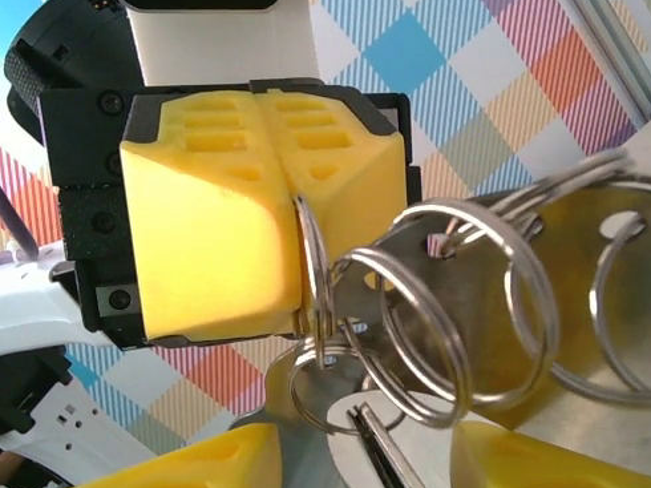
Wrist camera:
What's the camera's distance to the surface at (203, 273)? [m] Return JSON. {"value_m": 0.080}
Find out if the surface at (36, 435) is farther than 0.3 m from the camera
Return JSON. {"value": true}
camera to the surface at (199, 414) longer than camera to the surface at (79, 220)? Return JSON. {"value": true}
